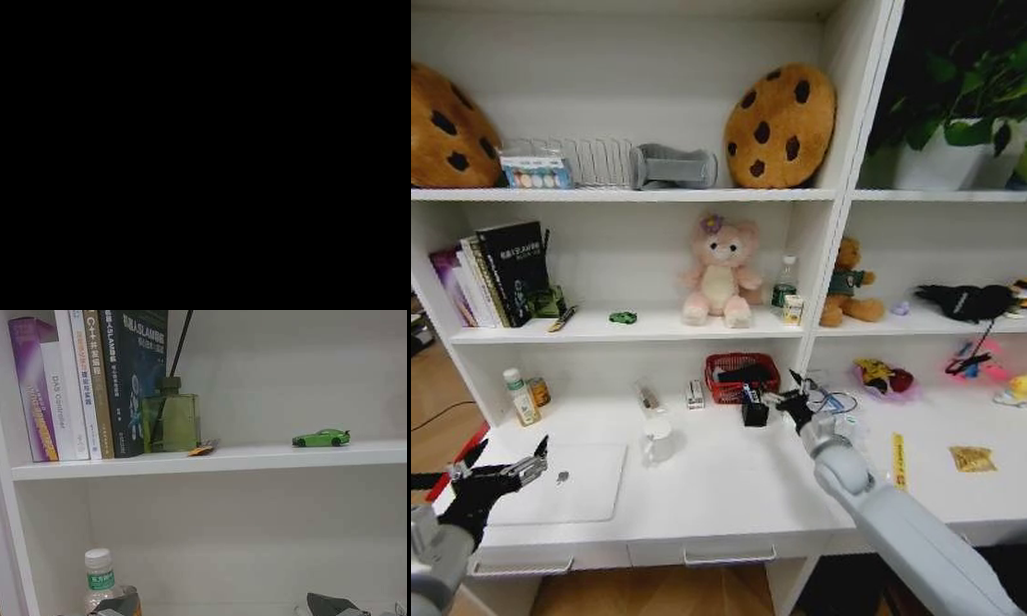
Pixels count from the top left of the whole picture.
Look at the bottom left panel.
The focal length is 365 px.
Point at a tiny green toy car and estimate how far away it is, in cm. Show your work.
Pixel: (322, 439)
Opposite edges: (292, 438), (350, 438)
Apparent size = 350 − 292 = 58 px
Physical size ≈ 8.1 cm
Depth = focal length × physical size / apparent size = 365 × 8.1 / 58 = 51.0 cm
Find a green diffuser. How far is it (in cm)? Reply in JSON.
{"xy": [171, 419], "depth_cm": 58.1}
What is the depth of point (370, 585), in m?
0.758
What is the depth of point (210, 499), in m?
0.740
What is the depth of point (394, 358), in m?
0.639
